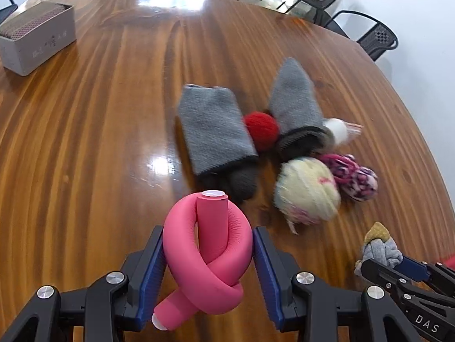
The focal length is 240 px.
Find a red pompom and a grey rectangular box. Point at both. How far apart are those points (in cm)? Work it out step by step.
Red pompom: at (262, 126), depth ≈ 22.3 cm
Grey rectangular box: at (25, 54), depth ≈ 20.0 cm
Difference in the image plane ≈ 28.8 cm
Depth difference = 22.3 − 20.0 = 2.3 cm
Straight-line distance = √(difference in the image plane² + depth difference²) = √(28.8² + 2.3²) = 28.9 cm
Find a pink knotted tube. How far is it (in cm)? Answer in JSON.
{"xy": [207, 275], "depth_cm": 8.8}
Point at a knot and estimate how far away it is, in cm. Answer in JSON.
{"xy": [379, 247], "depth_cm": 17.6}
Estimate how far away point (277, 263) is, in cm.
8.2
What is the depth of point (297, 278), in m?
0.074
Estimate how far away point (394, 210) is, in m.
0.265
